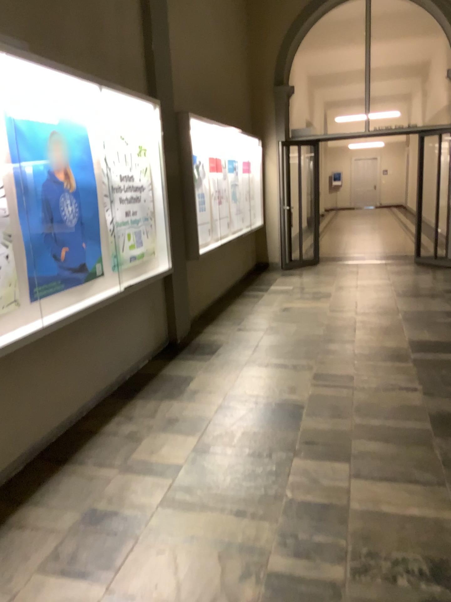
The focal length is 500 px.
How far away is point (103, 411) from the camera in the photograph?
341 cm

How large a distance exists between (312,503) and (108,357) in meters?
1.98

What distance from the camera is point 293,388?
361cm

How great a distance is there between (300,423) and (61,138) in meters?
2.29

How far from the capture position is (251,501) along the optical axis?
2.37 m

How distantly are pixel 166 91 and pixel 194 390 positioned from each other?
8.96 ft

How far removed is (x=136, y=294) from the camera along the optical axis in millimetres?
4145

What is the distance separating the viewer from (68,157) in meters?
3.12

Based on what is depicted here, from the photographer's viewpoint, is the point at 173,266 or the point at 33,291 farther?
the point at 173,266

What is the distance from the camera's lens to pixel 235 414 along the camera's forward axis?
3256 mm

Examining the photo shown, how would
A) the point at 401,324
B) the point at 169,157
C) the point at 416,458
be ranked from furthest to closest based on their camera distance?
the point at 401,324
the point at 169,157
the point at 416,458

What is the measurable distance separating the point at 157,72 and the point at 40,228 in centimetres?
231

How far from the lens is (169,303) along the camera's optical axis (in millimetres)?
4699

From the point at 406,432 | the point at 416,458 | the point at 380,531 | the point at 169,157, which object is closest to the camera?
the point at 380,531

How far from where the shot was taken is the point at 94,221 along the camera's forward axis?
343cm

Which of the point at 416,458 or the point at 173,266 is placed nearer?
the point at 416,458

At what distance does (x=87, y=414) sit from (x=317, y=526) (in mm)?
1815

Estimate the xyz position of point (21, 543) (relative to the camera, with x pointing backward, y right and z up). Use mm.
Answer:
(-2154, -880, -1076)

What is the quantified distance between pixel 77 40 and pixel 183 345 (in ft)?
8.80

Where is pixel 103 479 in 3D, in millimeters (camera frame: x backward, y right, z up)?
(-2596, -632, -966)

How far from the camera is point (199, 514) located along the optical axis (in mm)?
2283

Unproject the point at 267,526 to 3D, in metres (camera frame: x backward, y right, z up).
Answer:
(-2.19, 0.19, -1.02)

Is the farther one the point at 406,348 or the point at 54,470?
the point at 406,348
